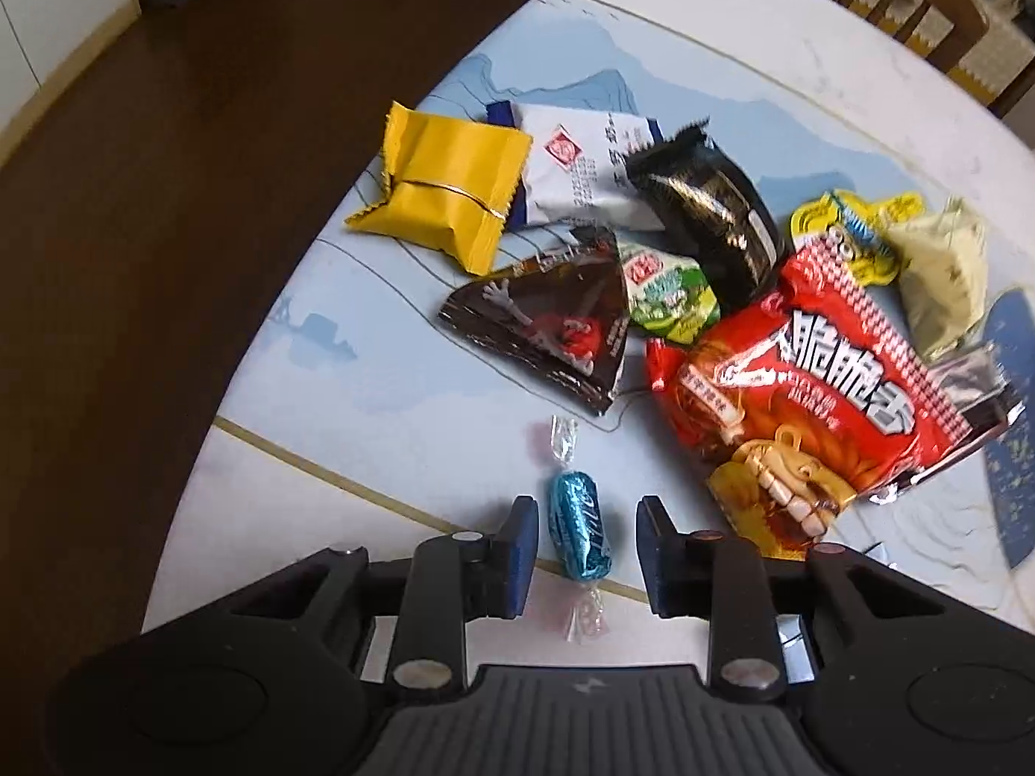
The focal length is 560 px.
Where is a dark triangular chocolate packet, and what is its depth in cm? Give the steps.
Pixel: (549, 327)
Opposite edges: (520, 364), (584, 250)
Apparent span = √((584 − 520)² + (364 − 250)²) = 131 px
Real span ≈ 4.2 cm
Depth = focal length × real span ÷ apparent span = 560 × 4.2 ÷ 131 = 18.0 cm
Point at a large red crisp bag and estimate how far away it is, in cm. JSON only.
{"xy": [801, 395], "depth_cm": 17.9}
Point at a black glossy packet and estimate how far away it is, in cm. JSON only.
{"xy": [705, 209], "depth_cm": 19.3}
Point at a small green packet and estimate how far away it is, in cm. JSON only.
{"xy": [668, 297], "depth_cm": 19.3}
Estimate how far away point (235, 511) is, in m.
0.147
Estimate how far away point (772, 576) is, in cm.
9.5
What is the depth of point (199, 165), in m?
0.931
